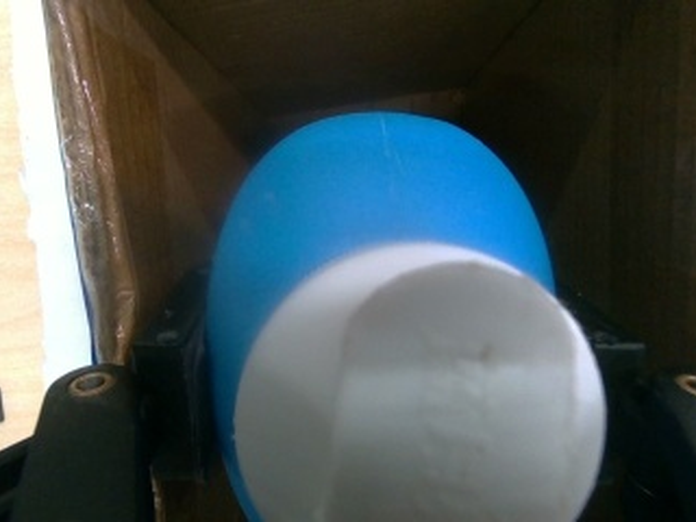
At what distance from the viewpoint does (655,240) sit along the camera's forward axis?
0.293ft

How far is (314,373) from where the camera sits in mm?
58

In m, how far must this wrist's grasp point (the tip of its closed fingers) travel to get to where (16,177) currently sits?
0.240

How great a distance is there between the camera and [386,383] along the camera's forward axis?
0.189 feet

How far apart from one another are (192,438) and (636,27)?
106mm

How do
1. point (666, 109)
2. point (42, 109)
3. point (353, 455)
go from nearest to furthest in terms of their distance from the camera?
point (353, 455) < point (666, 109) < point (42, 109)

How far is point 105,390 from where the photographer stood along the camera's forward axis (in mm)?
66

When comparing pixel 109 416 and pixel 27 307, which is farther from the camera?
pixel 27 307

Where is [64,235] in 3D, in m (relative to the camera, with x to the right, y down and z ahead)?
(-0.154, -0.014, 0.245)

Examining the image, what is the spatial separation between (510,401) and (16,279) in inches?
11.52

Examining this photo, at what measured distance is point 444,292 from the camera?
0.059 meters

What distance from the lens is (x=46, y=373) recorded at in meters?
0.263

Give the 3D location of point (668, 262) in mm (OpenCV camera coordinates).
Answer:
(56, 0, 86)

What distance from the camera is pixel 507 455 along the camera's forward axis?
0.194 feet

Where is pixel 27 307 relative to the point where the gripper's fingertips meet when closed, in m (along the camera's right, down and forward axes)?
(-0.189, 0.020, 0.148)

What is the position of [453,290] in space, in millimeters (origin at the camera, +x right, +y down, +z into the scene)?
(13, 4, 59)

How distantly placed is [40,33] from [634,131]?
0.272m

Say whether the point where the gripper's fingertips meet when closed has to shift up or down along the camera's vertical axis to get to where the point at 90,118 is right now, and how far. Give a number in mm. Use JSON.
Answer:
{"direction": "up", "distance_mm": 26}

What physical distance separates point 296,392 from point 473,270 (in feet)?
0.087

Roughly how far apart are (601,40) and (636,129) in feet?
0.077

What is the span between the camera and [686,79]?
3.08 inches

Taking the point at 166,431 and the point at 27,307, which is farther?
the point at 27,307

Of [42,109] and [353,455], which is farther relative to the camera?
[42,109]

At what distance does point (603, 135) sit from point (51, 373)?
29.2cm

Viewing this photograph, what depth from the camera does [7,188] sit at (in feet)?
0.832

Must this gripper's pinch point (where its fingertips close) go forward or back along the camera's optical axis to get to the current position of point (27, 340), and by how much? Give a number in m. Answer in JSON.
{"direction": "forward", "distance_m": 0.151}

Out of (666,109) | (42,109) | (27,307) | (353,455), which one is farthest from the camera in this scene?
(27,307)
